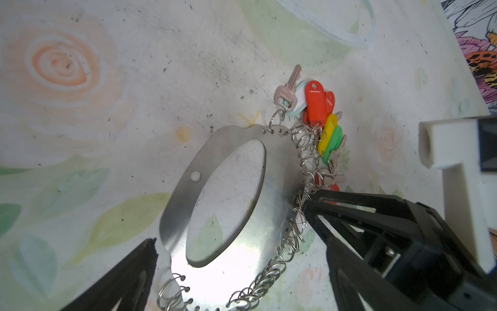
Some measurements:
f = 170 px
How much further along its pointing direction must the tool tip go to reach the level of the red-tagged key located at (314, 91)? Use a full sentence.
In the pointing direction, the distance still to close between the jaws and the red-tagged key located at (314, 91) is 13.6 centimetres.

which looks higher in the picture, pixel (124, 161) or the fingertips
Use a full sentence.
Pixel (124, 161) is higher in the picture.

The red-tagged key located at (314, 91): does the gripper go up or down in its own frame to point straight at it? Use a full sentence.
In the end effector's frame, pointing straight at the red-tagged key located at (314, 91) requires the gripper to move up.

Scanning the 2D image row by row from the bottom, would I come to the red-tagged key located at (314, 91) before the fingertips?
No.

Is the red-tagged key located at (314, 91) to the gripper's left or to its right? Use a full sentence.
Measured against the claw, the red-tagged key located at (314, 91) lies right.

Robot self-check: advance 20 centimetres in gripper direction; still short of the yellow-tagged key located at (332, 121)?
no

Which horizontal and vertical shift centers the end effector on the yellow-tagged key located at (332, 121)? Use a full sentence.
Relative to where the gripper currently aims, the yellow-tagged key located at (332, 121) lies 10.7 centimetres right and 2.4 centimetres up.

